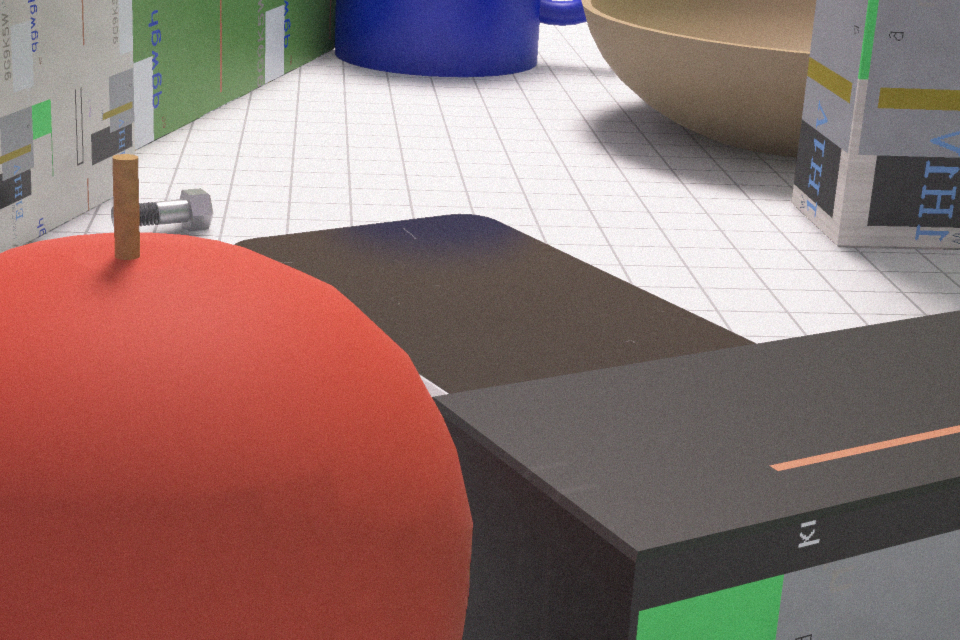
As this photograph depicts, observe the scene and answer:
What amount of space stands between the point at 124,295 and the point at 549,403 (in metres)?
0.070

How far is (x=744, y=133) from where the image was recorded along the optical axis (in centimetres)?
49.3

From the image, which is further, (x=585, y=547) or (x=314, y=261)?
(x=314, y=261)

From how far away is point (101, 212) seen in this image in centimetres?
41.0

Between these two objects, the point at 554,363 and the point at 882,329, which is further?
the point at 554,363

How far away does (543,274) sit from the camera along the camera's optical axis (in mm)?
354

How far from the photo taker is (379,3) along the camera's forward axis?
23.70 inches

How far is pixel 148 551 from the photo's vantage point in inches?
5.37

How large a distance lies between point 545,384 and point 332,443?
6.8 centimetres

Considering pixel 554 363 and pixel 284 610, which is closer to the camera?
pixel 284 610

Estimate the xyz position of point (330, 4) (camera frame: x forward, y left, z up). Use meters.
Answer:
(0.633, 0.059, 0.125)

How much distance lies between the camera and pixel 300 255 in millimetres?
357

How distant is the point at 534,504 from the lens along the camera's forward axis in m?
0.185

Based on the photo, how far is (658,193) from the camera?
18.04 inches

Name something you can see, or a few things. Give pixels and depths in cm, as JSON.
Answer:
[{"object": "bolt", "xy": [178, 211], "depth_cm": 39.5}]

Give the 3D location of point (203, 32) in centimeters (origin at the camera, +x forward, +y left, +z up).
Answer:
(51.0, 8.8, 9.2)

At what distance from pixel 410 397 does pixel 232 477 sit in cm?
2.6

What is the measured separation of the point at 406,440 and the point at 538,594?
0.039 metres
